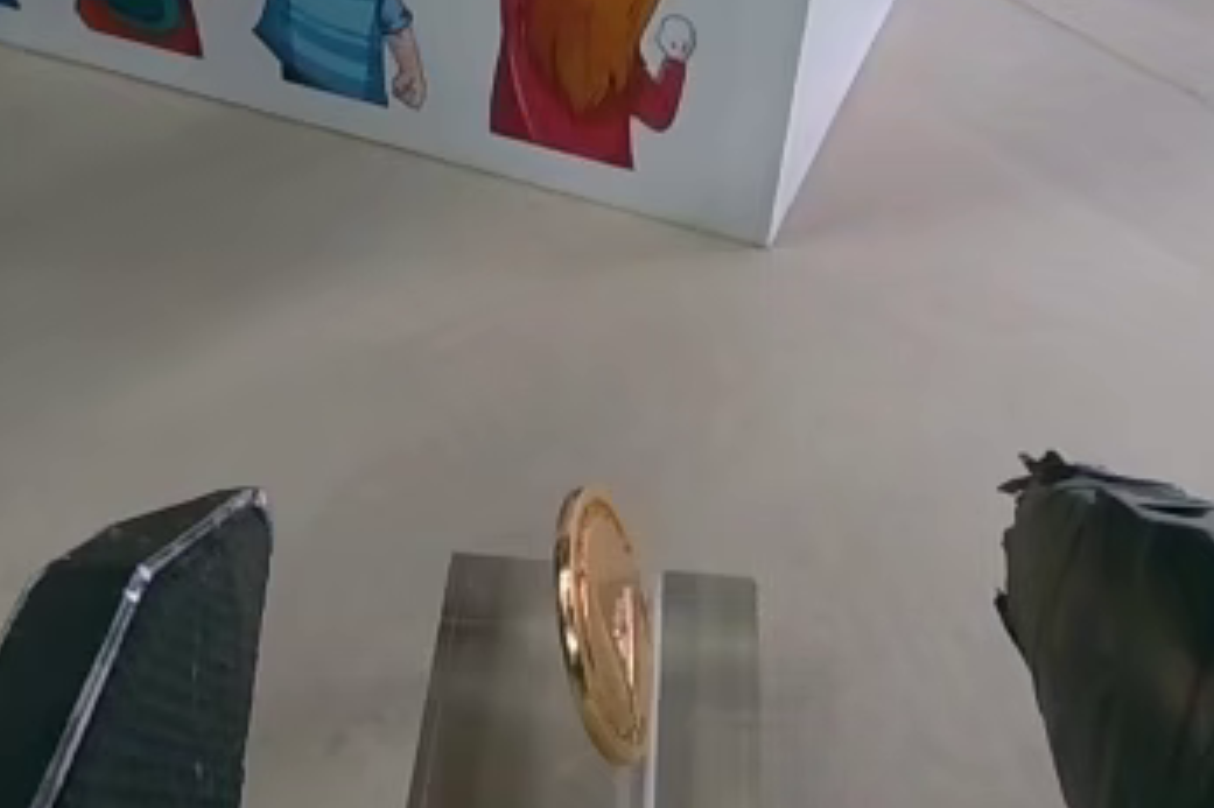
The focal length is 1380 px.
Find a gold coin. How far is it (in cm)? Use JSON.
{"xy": [603, 592], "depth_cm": 11.6}
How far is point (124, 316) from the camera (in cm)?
18.4
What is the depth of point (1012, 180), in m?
0.21
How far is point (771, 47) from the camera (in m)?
0.17
